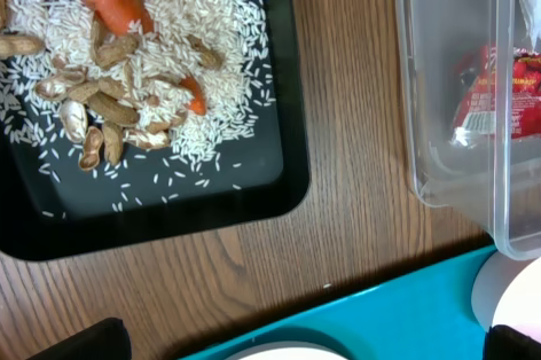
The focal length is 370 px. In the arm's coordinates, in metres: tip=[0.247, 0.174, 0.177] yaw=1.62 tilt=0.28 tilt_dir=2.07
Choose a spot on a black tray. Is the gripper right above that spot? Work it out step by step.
Black tray: at (9, 193)
Going straight down, the gripper lands at: (240, 171)
Error right in the image: about -0.140 m
Error up in the image: about -0.004 m
Image right, in the arm's axes = (cos(yaw), sin(yaw)) = (cos(1.62), sin(1.62)) = (-0.049, 0.999)
Image up, in the arm's axes = (-sin(yaw), cos(yaw)) = (-0.999, -0.049)
Move = error right * image right + error up * image up = -0.140 * (-0.049, 0.999) + (-0.004) * (-0.999, -0.049) = (0.011, -0.140) m
New position = tip + move = (0.247, 0.174) + (0.011, -0.140) = (0.258, 0.034) m
Length of the move = sqrt(0.011^2 + (-0.140)^2) = 0.140 m
Lined up (within 0.02 m)? 0.140 >= 0.02, so no
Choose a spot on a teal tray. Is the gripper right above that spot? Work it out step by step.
Teal tray: at (401, 327)
Going straight down, the gripper lands at: (240, 171)
Error right in the image: about 0.141 m
Error up in the image: about -0.155 m
Image right, in the arm's axes = (cos(yaw), sin(yaw)) = (cos(1.62), sin(1.62)) = (-0.049, 0.999)
Image up, in the arm's axes = (-sin(yaw), cos(yaw)) = (-0.999, -0.049)
Move = error right * image right + error up * image up = 0.141 * (-0.049, 0.999) + (-0.155) * (-0.999, -0.049) = (0.148, 0.148) m
New position = tip + move = (0.247, 0.174) + (0.148, 0.148) = (0.395, 0.322) m
Length of the move = sqrt(0.148^2 + 0.148^2) = 0.209 m
Lined up (within 0.02 m)? 0.209 >= 0.02, so no
